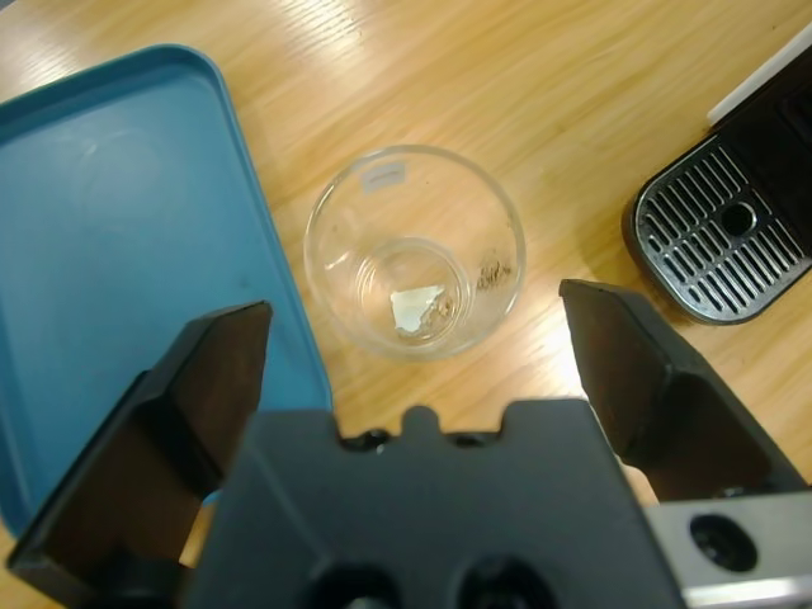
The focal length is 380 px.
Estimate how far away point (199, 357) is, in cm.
8.3
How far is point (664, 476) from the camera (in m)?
0.08
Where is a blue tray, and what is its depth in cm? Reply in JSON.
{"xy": [136, 229], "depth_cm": 20.1}
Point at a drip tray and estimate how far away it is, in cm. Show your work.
Location: (700, 229)
Edges: (659, 176), (764, 307)
Apparent size = √((764 − 659)² + (307 − 176)²) = 168 px
True size ≈ 8.3 cm
Distance = focal length × true size ÷ apparent size = 380 × 8.3 ÷ 168 = 18.8 cm
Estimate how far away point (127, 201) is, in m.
0.20
